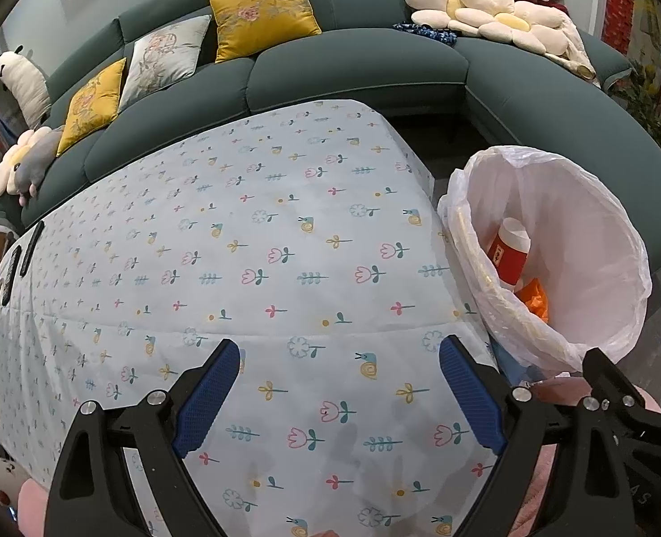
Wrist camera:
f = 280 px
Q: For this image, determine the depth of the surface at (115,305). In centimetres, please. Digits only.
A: 24.0
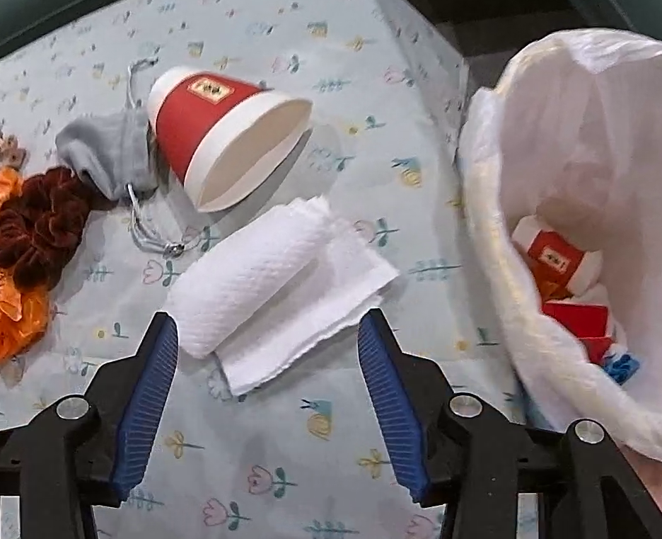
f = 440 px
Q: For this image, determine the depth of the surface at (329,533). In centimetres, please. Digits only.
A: 18.1
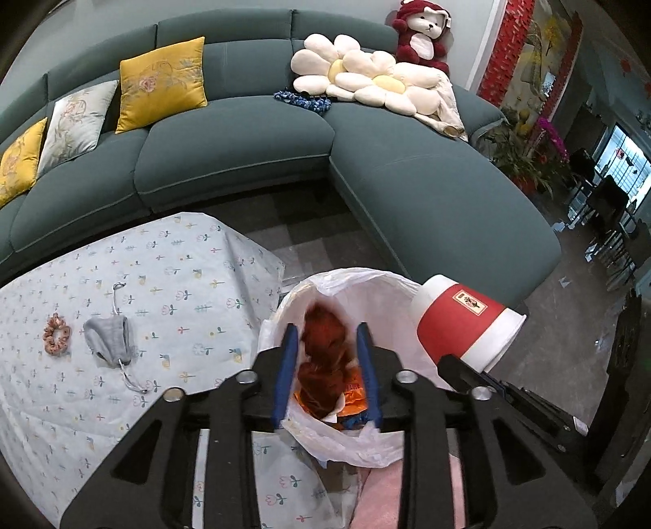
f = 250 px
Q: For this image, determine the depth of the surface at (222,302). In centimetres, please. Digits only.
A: 31.1
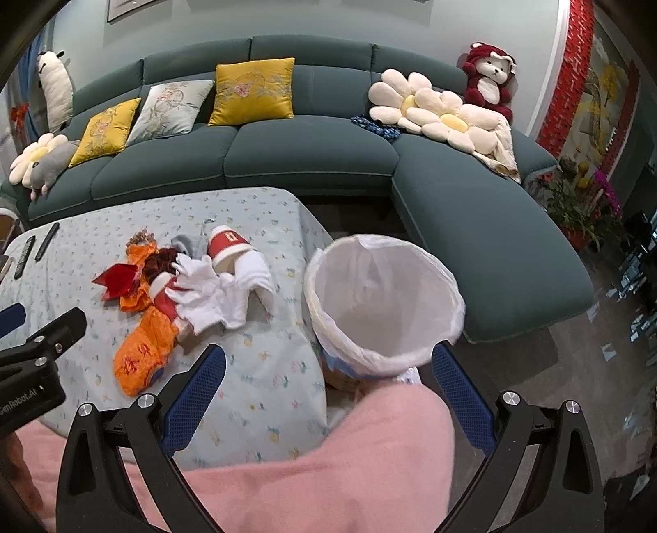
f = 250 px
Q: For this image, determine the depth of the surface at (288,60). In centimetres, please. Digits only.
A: 97.3
